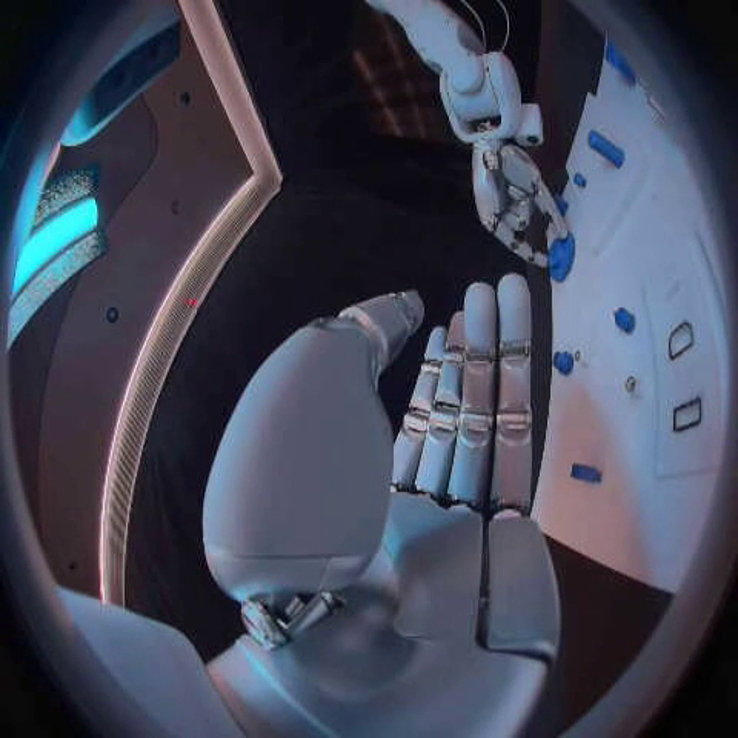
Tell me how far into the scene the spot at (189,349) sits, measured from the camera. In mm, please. about 763 millimeters
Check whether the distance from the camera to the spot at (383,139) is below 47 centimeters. no
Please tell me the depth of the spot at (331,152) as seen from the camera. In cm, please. about 105.0 centimeters
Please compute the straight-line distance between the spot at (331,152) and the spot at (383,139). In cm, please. about 35.3 centimeters
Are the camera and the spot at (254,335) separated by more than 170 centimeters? no
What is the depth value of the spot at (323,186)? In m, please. about 1.058 meters
